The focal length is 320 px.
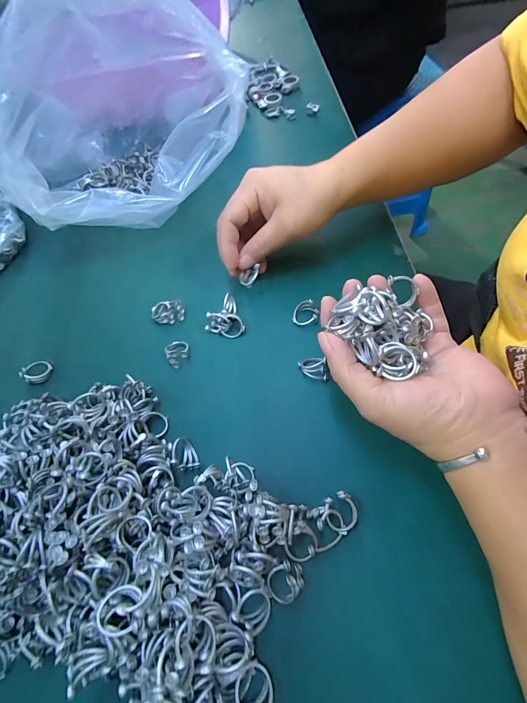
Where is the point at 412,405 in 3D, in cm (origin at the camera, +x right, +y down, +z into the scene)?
(8.2, 3.0, 17.8)

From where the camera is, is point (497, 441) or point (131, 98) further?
point (131, 98)

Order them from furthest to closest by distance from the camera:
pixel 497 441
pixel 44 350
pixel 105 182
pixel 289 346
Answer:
pixel 105 182, pixel 44 350, pixel 289 346, pixel 497 441

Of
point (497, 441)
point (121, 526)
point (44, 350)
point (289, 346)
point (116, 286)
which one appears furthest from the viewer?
point (116, 286)

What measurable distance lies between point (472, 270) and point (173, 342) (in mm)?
1236

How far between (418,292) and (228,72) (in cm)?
25.1

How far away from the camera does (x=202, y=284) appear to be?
32.3 centimetres

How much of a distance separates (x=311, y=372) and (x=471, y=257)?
47.89 inches

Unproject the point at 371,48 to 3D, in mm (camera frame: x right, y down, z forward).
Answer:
(248, -695, 740)

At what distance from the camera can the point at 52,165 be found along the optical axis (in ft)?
1.311

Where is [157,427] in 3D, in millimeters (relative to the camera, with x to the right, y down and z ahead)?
(-83, 59, 254)

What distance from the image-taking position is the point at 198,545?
18.6 centimetres

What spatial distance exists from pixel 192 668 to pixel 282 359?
200 millimetres

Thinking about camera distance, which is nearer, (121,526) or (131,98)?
(121,526)

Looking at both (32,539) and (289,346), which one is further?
(289,346)

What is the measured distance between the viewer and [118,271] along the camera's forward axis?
355mm

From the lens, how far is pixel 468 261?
117.1cm

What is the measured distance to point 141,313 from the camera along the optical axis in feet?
1.050

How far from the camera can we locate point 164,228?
36.8 centimetres

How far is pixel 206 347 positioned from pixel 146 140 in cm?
32.7

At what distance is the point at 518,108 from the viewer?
0.812 feet

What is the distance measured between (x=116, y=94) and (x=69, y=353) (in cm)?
30.5

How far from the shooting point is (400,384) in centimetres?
18.6
